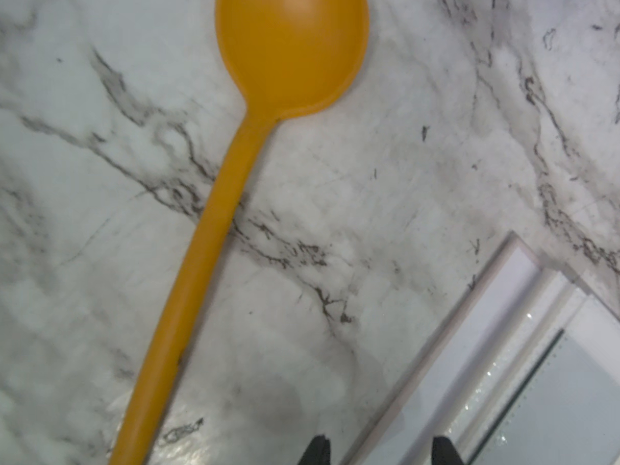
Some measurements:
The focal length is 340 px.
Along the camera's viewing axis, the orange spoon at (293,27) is 10.1 cm out.
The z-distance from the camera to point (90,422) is 9.7 cm.
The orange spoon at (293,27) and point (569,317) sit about 11.6 cm from each other.
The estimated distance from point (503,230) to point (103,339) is 12.1 cm.
